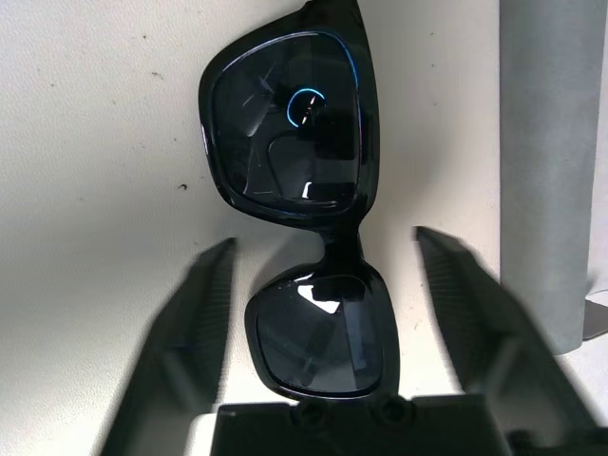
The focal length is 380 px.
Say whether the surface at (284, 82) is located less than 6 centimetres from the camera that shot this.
no
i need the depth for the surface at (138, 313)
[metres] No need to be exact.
0.14 metres
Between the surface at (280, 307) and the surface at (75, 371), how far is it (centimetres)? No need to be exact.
8 centimetres
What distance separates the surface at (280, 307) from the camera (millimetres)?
141 millimetres
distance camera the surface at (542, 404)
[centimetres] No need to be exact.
7 centimetres
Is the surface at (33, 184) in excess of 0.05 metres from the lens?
yes
